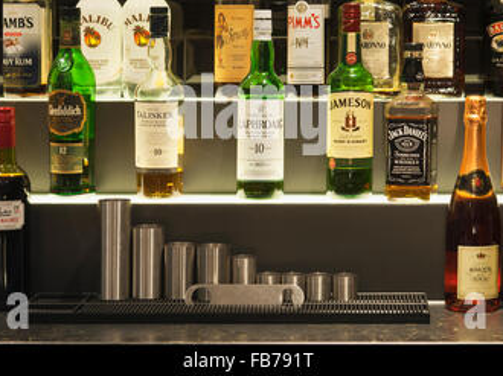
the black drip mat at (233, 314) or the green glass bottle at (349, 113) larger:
black drip mat
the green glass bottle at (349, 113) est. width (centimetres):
7
